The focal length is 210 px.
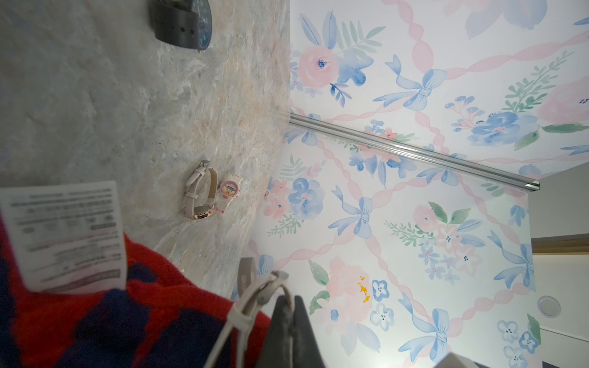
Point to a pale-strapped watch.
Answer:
(251, 306)

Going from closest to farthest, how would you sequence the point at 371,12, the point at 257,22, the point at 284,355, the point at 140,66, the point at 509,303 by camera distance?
the point at 284,355, the point at 140,66, the point at 257,22, the point at 371,12, the point at 509,303

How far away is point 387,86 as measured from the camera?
0.578 metres

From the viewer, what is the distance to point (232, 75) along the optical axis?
0.934 feet

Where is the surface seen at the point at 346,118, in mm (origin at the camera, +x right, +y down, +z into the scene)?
(201, -232, 741)

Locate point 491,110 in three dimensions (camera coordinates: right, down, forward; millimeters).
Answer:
(548, -197, 559)

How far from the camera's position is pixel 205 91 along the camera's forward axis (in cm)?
23.5

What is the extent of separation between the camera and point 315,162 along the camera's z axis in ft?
2.570

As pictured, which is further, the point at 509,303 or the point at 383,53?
the point at 509,303

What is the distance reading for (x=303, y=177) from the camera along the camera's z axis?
77.0 cm

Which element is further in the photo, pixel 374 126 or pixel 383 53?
pixel 374 126

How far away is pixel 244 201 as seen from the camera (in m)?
0.499

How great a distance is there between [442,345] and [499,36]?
0.753 meters

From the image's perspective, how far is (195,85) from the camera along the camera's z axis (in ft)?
0.710

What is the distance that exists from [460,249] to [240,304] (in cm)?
87.0

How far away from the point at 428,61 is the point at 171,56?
56.1 cm

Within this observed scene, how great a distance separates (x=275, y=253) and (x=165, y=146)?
1.882 feet

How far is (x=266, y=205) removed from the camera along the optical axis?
74.5 cm
